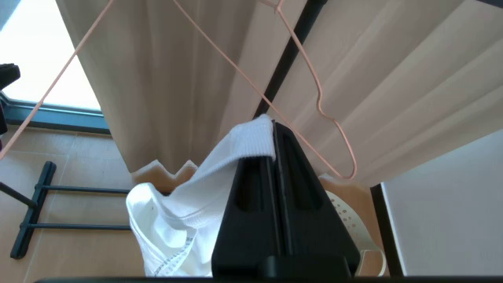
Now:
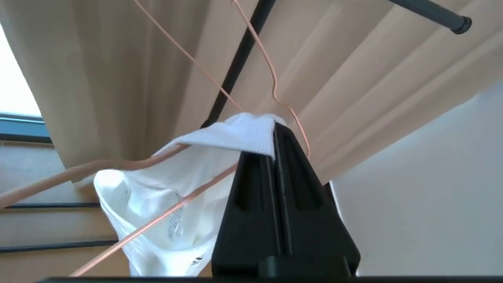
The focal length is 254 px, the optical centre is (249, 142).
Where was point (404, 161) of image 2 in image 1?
[471, 169]
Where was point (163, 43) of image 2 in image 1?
[209, 47]
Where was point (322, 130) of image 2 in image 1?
[373, 132]
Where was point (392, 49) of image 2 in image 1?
[463, 45]
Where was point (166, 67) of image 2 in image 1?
[212, 70]
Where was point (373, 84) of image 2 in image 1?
[436, 84]
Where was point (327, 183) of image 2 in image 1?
[378, 185]
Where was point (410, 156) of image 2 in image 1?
[479, 164]
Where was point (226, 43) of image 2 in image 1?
[271, 46]
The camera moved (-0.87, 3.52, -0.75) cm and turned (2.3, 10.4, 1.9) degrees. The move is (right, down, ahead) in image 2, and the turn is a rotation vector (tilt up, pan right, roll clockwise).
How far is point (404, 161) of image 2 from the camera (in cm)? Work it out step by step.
In image 1: (471, 169)
Lens distortion: small
Without the rotation = (471, 169) rotated by (-2.3, -10.4, -1.9) degrees = (402, 170)
Parallax in y = 170 - 161 = 9 px, too small to triangulate
Estimated depth: about 106.6 cm
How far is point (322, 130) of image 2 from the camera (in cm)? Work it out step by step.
In image 1: (373, 132)
Lens distortion: small
Without the rotation = (373, 132) rotated by (-2.3, -10.4, -1.9) degrees = (320, 139)
Parallax in y = 139 - 130 = 9 px, too small to triangulate
Estimated depth: about 98.1 cm
